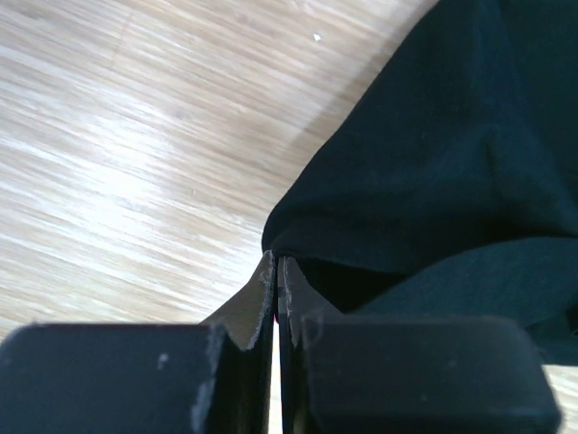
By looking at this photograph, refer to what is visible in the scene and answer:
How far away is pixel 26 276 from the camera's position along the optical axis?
0.846ft

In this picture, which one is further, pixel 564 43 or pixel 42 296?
pixel 42 296

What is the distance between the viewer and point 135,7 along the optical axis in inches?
8.89

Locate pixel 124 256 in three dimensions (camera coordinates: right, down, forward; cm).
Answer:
(-11.4, 2.7, 25.9)

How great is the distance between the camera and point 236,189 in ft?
0.832

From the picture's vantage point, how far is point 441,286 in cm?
25.9

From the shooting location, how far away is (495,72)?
239 millimetres

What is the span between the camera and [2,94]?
232 millimetres

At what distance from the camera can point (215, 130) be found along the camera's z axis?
24.4cm

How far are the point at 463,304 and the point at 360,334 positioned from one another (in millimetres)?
263

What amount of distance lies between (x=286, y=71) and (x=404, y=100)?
7.8 centimetres

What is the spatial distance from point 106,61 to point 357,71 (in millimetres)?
157

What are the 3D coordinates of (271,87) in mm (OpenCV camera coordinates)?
(-11, -83, 241)

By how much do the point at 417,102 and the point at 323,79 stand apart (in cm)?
6.2

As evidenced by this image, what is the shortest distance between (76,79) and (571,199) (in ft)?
1.110

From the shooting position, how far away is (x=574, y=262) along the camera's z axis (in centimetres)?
26.2

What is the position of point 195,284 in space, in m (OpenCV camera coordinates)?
(-0.066, 0.048, 0.267)

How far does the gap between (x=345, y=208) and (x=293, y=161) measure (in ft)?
0.153

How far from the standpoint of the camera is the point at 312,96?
244mm
